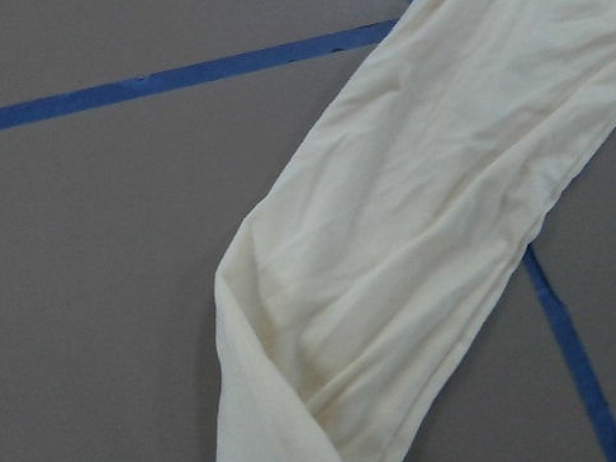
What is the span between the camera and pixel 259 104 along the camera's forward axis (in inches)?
10.21

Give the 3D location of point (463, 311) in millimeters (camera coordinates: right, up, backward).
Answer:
(62, -32, -233)

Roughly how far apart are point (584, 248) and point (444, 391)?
0.090 metres

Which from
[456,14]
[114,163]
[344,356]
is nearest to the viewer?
[344,356]

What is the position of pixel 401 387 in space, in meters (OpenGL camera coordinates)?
(0.035, -0.059, -0.220)

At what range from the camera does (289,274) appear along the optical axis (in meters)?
0.229

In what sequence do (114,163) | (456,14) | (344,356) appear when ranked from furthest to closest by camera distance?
(456,14) → (114,163) → (344,356)

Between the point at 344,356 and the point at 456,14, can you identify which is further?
the point at 456,14

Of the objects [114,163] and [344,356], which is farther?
[114,163]

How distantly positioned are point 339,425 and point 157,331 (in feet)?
0.250

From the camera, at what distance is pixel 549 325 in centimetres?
23.9

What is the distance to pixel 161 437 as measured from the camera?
213mm

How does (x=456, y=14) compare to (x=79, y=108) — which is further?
(x=456, y=14)

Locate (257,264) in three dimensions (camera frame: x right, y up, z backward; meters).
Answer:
(-0.019, -0.013, -0.230)

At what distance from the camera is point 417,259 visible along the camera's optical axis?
0.236 m

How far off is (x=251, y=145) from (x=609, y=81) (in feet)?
0.569

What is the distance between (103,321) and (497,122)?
18.7 centimetres

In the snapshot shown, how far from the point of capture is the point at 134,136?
0.249 metres

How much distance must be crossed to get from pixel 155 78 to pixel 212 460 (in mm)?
159

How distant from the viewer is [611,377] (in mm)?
235

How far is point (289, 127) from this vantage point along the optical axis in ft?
0.845

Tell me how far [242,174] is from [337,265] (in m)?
0.056

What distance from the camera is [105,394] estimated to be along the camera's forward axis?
0.218 metres
